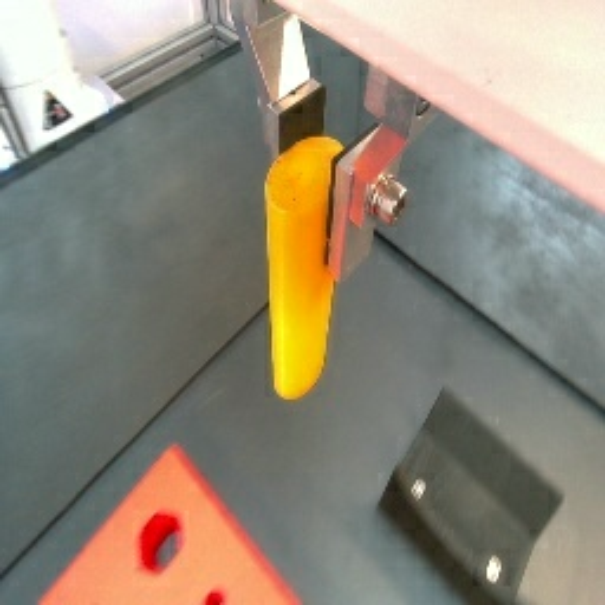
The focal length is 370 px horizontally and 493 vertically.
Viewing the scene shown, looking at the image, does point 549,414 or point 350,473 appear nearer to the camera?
point 350,473

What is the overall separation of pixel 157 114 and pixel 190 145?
0.039 m

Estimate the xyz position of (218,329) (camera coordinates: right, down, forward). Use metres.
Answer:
(-0.087, 0.021, 0.422)

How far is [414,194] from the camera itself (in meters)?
0.489

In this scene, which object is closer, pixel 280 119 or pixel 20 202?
pixel 280 119

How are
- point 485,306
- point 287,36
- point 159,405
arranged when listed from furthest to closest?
point 485,306, point 159,405, point 287,36

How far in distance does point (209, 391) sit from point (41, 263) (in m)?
0.183

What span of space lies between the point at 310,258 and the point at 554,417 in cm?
38.6

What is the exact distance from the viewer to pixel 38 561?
0.325 metres

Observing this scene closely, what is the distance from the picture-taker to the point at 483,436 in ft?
1.149

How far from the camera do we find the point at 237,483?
359 mm

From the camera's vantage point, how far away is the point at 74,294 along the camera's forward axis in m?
0.342

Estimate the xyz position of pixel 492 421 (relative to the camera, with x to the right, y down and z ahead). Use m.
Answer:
(0.210, 0.093, 0.390)

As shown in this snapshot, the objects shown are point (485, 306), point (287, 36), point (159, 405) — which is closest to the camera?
point (287, 36)

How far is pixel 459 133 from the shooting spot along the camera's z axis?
45.4 centimetres

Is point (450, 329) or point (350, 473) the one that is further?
point (450, 329)

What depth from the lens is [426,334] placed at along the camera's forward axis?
1.454ft

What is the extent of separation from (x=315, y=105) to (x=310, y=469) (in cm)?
28.9

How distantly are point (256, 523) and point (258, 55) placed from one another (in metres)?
0.309

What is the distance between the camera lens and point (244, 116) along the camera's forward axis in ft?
1.425

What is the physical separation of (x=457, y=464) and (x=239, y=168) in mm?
333

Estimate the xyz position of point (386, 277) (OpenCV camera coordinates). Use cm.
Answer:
(11.9, -2.7, 48.5)

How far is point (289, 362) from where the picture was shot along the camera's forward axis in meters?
0.185
